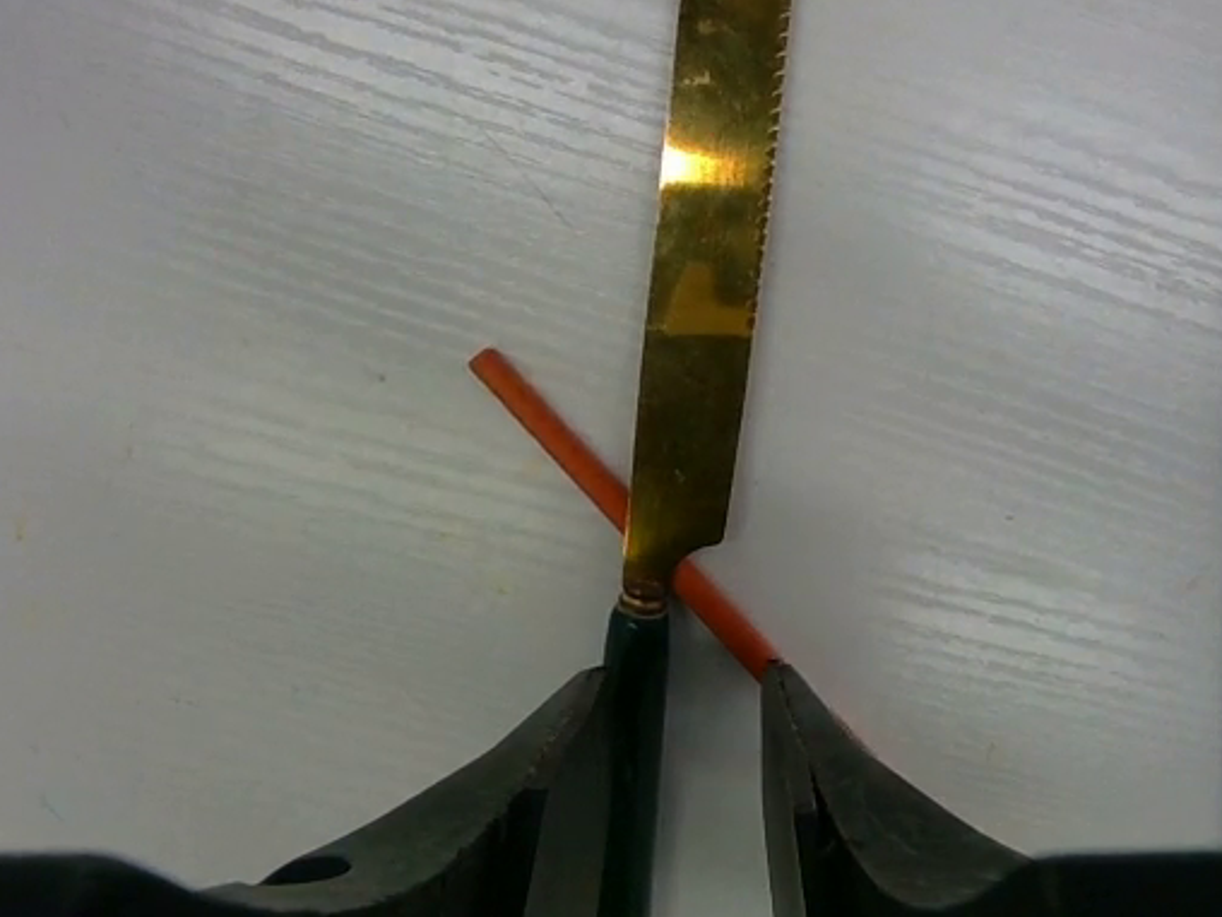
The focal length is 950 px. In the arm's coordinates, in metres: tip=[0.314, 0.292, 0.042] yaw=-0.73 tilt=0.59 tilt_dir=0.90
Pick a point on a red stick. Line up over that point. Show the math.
Red stick: pixel (518, 398)
Where the gripper would land: (692, 646)
Error right in the image ≈ -0.027 m
Error up in the image ≈ 0.043 m
Image right, in the arm's axes = (cos(yaw), sin(yaw)) = (cos(-0.73), sin(-0.73)) = (0.745, -0.667)
Image up, in the arm's axes = (-sin(yaw), cos(yaw)) = (0.667, 0.745)
Move = error right × image right + error up × image up = -0.027 × (0.745, -0.667) + 0.043 × (0.667, 0.745) = (0.009, 0.050) m
Goal = tip + move = (0.314, 0.292) + (0.009, 0.050) = (0.323, 0.342) m
Length of the move = √(0.009² + 0.050²) = 0.051 m
Lined up to begin with (within 0.02 m)? 0.051 ≥ 0.02, so no
